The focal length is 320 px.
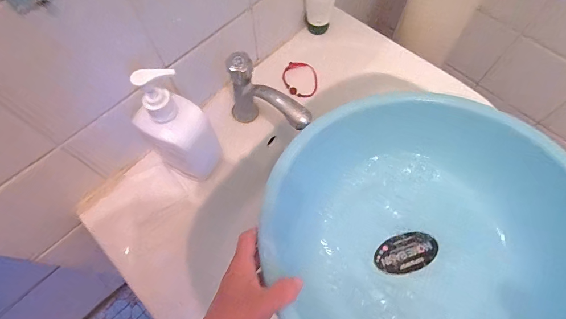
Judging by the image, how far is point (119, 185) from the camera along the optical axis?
453 mm

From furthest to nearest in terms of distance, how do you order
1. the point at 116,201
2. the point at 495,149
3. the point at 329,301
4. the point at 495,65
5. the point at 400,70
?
the point at 495,65 > the point at 400,70 > the point at 116,201 > the point at 495,149 > the point at 329,301

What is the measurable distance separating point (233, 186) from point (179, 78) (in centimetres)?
17.3

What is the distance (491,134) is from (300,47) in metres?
0.333

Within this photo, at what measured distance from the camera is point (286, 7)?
1.701 feet

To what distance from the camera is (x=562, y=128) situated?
2.272 ft

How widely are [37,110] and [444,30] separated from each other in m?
0.648

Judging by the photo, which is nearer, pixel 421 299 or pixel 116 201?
pixel 421 299

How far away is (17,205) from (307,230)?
34.7cm

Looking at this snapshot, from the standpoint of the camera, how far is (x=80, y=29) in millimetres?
320

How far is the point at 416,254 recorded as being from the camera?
400mm

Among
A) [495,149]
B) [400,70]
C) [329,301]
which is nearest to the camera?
[329,301]

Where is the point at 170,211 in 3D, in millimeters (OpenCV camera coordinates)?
(-157, 73, 447)

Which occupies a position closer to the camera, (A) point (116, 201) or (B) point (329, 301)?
(B) point (329, 301)

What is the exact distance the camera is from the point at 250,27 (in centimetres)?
48.4

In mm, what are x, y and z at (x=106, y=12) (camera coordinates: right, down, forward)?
(-173, -144, 314)

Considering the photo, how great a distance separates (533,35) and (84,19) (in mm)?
749

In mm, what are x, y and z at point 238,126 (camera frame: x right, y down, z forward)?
(-71, -53, 507)

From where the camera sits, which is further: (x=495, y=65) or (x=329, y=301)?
(x=495, y=65)

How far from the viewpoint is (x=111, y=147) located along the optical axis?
444mm

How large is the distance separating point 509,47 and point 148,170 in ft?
2.392

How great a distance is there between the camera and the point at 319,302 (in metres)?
0.348

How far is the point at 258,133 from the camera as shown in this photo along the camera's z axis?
1.676 ft
